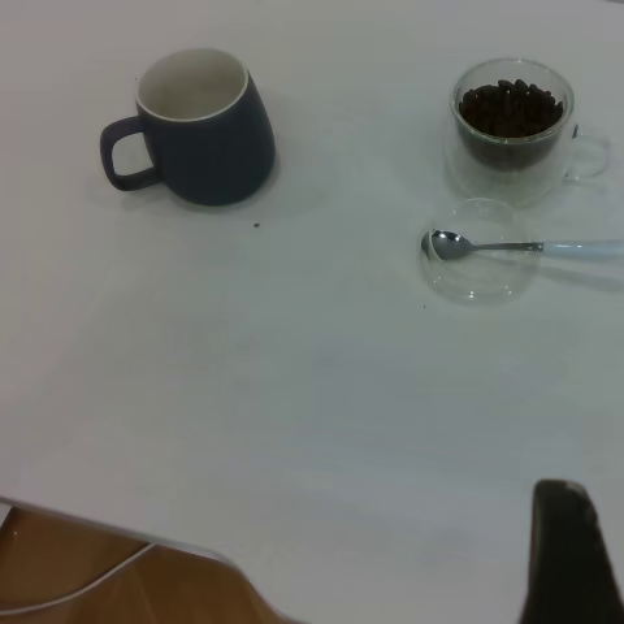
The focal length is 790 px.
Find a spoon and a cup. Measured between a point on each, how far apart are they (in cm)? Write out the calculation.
Spoon: at (451, 246), depth ≈ 57.1 cm
Cup: at (203, 124), depth ≈ 53.6 cm
Gap in the image plane ≈ 18.7 cm
Depth gap = 57.1 - 53.6 = 3.5 cm
Straight-line distance = √(gap in the image plane² + depth gap²) = √(18.7² + 3.5²) = 19.0 cm
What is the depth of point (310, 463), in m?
0.49
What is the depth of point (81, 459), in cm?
49.4
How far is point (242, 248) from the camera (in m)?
0.57
